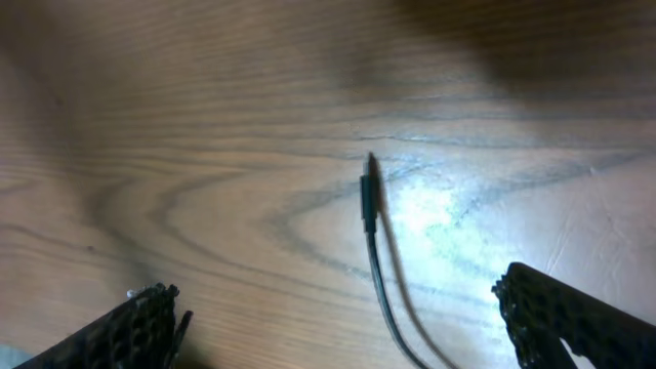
**Question:** how far behind the spot at pixel (520, 292), depth-wise, is the spot at pixel (303, 194)? Tell me briefly.
**Answer:** Looks like 4.3 inches.

**Question:** What's the distance between the spot at pixel (351, 78) and the spot at pixel (285, 300)? Tell me briefly.
**Answer:** ~6.0 inches

**Question:** How far apart are the spot at pixel (303, 194) and the spot at pixel (520, 292) in real space, point to point? Answer in a sentence.
**Answer:** They're about 5.0 inches apart.

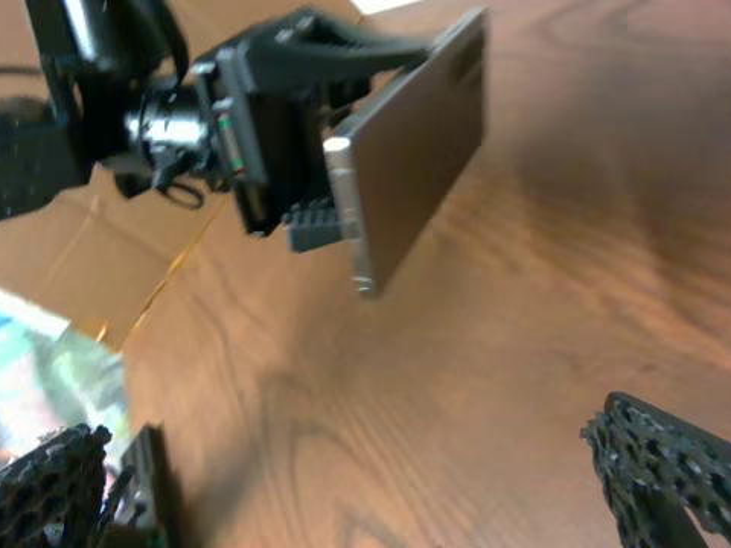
**Question:** how far behind the spot at pixel (430, 177), depth-wise, is the spot at pixel (658, 268)? Tell me briefly.
**Answer:** Looks like 2.8 inches.

**Question:** What's the distance between the spot at pixel (658, 268) and the spot at pixel (84, 358)? Tell me briefly.
**Answer:** ~37.4 inches

**Question:** How far apart are the spot at pixel (545, 276) and the spot at pixel (296, 410) in real space, point to point? Answer in a sentence.
**Answer:** They're about 9.9 inches apart.

